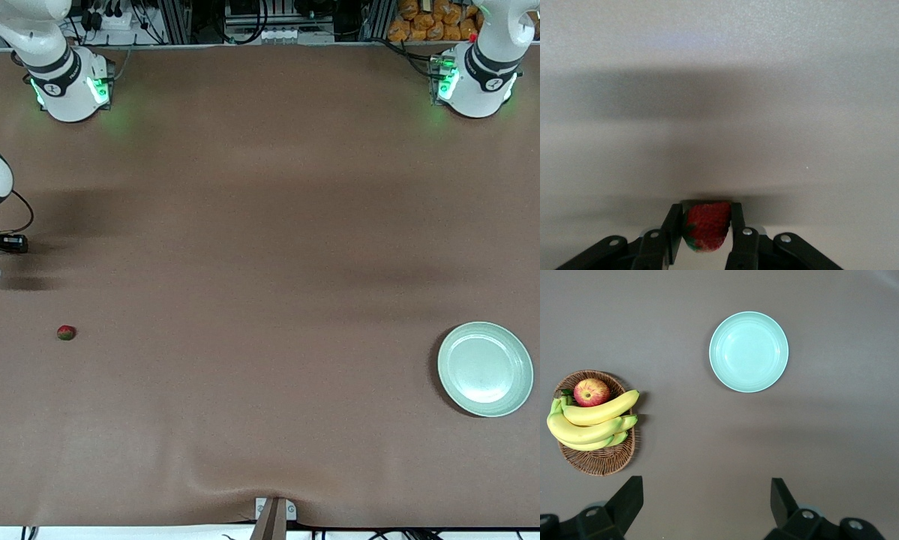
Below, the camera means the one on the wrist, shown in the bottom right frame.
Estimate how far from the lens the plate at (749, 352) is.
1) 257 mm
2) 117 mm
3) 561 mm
3
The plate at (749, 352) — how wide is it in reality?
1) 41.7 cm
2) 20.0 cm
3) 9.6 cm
2
